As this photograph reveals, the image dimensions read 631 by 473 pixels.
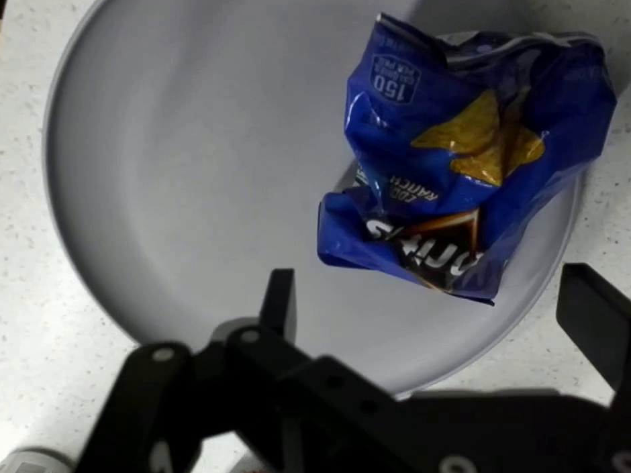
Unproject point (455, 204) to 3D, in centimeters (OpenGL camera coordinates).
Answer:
(6.0, 1.3, -20.6)

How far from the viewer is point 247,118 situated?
242 mm

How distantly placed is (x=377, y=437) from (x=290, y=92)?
190 millimetres

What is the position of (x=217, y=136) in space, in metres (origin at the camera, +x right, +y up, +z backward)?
(-0.049, 0.050, -0.247)

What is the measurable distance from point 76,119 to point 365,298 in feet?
0.583

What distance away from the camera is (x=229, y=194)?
261 mm

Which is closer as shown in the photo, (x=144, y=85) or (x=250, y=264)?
(x=144, y=85)

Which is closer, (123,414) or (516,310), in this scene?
(123,414)

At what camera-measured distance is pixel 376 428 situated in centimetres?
7.7

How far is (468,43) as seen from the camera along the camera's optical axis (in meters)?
0.186

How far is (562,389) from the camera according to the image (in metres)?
0.318

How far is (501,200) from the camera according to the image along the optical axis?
203 mm

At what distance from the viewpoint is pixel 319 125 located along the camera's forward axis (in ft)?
0.795

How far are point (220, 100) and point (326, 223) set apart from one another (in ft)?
0.268

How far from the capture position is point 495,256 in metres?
0.222

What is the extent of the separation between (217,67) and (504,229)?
150 millimetres

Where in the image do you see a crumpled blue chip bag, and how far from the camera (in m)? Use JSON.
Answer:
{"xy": [458, 148], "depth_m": 0.189}

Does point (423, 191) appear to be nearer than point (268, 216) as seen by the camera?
Yes
